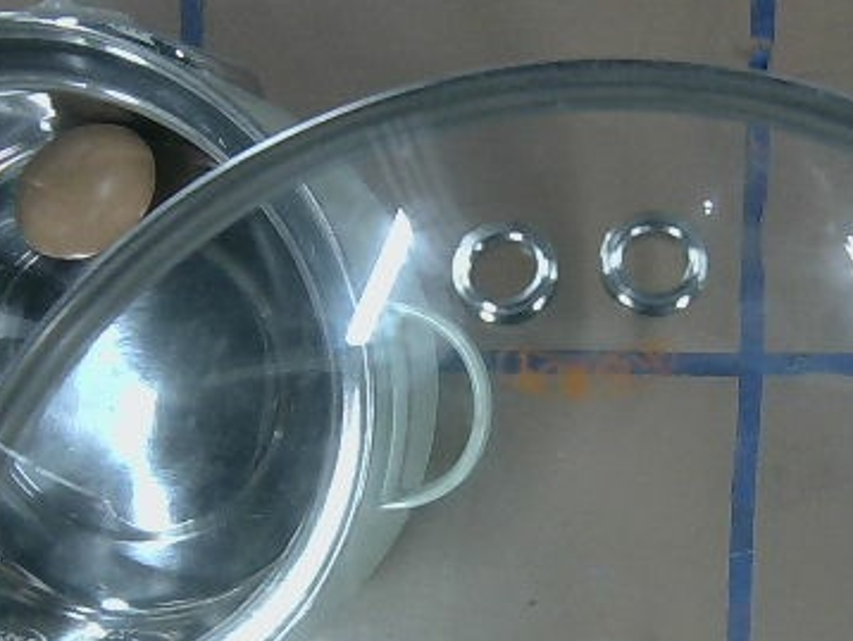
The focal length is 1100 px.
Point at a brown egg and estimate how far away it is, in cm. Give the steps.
Location: (86, 189)
Edge pixels: (26, 240), (142, 141)
Size in pixels = sqrt((142 - 26)**2 + (240 - 141)**2) = 153 px
True size ~ 5.9 cm
Distance from the camera = focal length * true size / size in pixels = 1100 * 5.9 / 153 = 42.4 cm
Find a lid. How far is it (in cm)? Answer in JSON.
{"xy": [849, 434], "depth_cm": 47.6}
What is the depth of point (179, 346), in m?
0.411
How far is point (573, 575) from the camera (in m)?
0.493
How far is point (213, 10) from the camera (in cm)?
47.0
